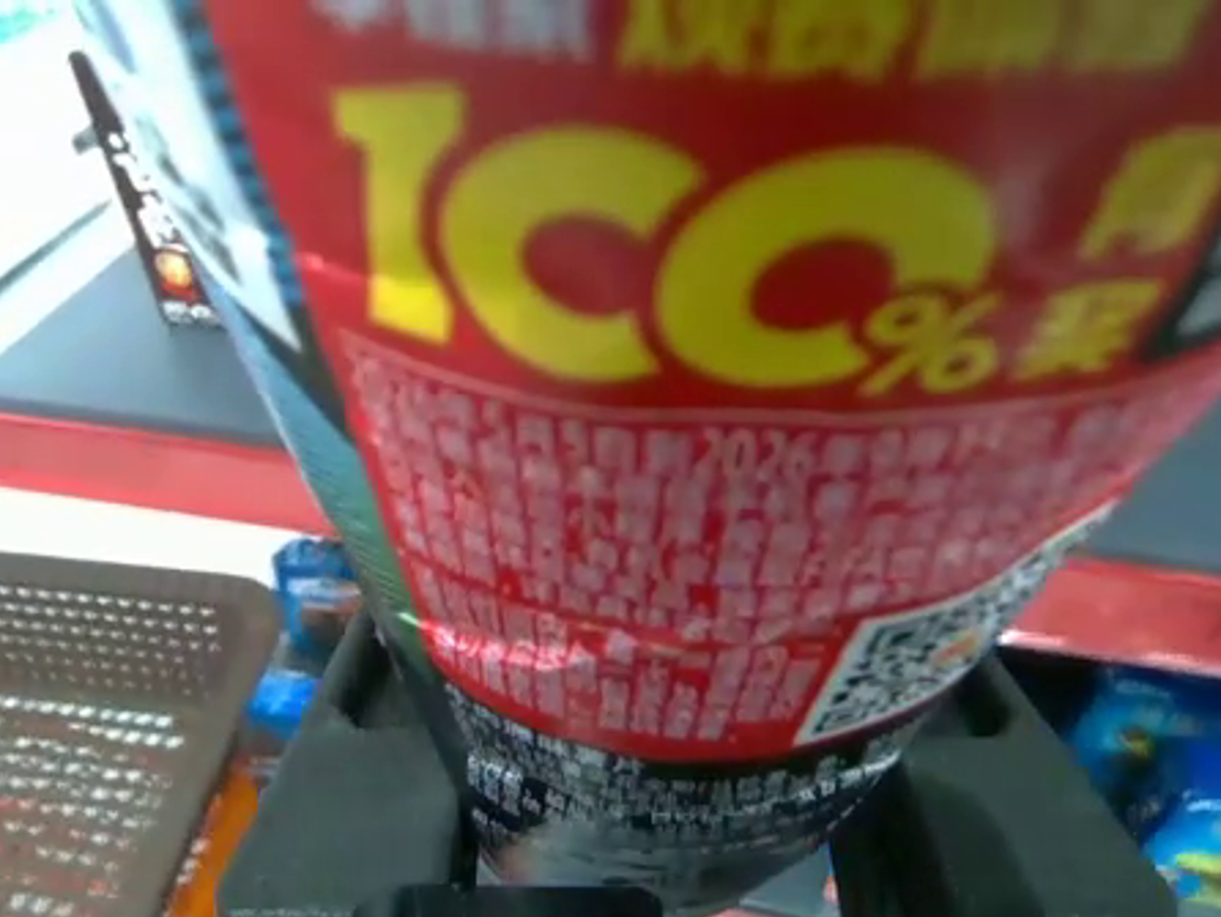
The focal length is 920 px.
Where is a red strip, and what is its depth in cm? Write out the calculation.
Pixel: (56, 455)
Edges: (135, 506), (146, 430)
Size in the image = √((146 − 135)² + (506 − 430)²) = 77 px
True size ≈ 3.9 cm
Depth = focal length × true size ÷ size in the image = 920 × 3.9 ÷ 77 = 46.6 cm
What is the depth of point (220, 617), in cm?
42.5
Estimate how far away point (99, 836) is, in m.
0.418
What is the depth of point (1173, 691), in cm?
65.5
